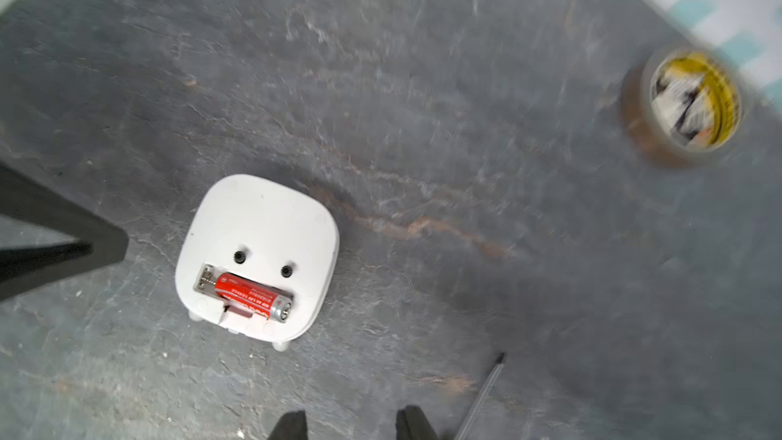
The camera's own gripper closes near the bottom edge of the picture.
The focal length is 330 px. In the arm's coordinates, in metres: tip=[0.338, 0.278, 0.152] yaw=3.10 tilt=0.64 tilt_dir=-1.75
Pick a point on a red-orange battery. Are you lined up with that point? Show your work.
Red-orange battery: at (249, 294)
Going straight down, the gripper lands at: (331, 362)
Offset right in the picture ≈ -0.052 m
Offset up in the picture ≈ 0.041 m
Picture right, in the arm's axes = (cos(yaw), sin(yaw)) = (cos(3.10), sin(3.10)) = (-0.999, 0.042)
Picture up, in the arm's axes = (-sin(yaw), cos(yaw)) = (-0.042, -0.999)
Move = offset right × picture right + offset up × picture up = -0.052 × (-0.999, 0.042) + 0.041 × (-0.042, -0.999) = (0.050, -0.043) m
Target = tip + move = (0.338, 0.278) + (0.050, -0.043) = (0.388, 0.235) m
Distance to move = √(0.050² + (-0.043)²) = 0.066 m
Lined up (within 0.02 m)? 0.066 ≥ 0.02, so no
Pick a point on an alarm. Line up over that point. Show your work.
Alarm: at (256, 219)
Going straight down, the gripper lands at: (331, 362)
Offset right in the picture ≈ -0.051 m
Offset up in the picture ≈ 0.084 m
Picture right, in the arm's axes = (cos(yaw), sin(yaw)) = (cos(3.10), sin(3.10)) = (-0.999, 0.042)
Picture up, in the arm's axes = (-sin(yaw), cos(yaw)) = (-0.042, -0.999)
Move = offset right × picture right + offset up × picture up = -0.051 × (-0.999, 0.042) + 0.084 × (-0.042, -0.999) = (0.047, -0.086) m
Target = tip + move = (0.338, 0.278) + (0.047, -0.086) = (0.385, 0.192) m
Distance to move = √(0.047² + (-0.086)²) = 0.098 m
Lined up to begin with (within 0.02 m)? 0.098 ≥ 0.02, so no
